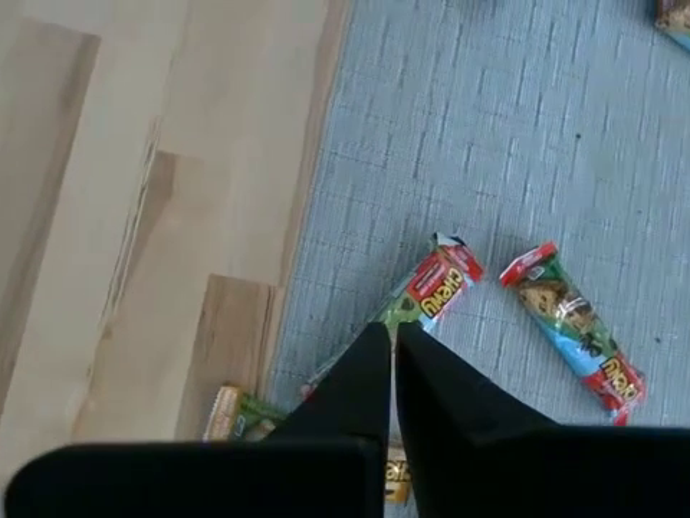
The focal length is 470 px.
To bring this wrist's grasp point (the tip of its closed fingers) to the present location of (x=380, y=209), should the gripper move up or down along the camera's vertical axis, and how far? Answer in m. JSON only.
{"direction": "up", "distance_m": 0.050}

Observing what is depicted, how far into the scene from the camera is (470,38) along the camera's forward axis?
308mm

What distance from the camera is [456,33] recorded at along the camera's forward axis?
307mm

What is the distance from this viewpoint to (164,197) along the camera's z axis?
26.6 cm

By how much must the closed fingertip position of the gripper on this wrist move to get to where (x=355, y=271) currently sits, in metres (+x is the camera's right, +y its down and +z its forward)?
(-0.003, -0.011, 0.176)

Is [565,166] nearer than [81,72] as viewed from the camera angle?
No

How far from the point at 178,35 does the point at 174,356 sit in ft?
0.613

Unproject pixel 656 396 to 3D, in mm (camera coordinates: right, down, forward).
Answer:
(216, 95, 321)

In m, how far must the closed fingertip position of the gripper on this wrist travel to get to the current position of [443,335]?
0.193

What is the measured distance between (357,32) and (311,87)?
4.8 centimetres

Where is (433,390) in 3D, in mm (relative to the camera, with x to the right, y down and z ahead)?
(13, 20, 70)

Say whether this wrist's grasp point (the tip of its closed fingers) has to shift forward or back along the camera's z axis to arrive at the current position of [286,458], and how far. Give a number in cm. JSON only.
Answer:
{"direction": "back", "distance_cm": 7.5}

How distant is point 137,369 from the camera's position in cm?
25.8

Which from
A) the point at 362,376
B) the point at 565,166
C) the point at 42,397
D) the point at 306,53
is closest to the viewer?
the point at 362,376

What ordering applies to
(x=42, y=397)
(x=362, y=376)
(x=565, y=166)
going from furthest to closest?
(x=565, y=166) → (x=42, y=397) → (x=362, y=376)

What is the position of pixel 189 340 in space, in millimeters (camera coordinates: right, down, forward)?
(-89, 46, 265)

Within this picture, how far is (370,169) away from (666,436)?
0.869ft

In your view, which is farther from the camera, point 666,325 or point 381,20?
point 666,325

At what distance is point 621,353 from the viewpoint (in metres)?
0.298

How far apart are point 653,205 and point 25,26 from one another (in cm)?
41.4

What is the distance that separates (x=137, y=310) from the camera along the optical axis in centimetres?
26.0

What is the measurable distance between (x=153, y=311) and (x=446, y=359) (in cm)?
22.0

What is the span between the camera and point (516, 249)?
0.306 metres

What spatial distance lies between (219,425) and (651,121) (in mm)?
356

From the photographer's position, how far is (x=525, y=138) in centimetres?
31.2

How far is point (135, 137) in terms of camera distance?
26.4 cm

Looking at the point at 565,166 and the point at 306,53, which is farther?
the point at 565,166
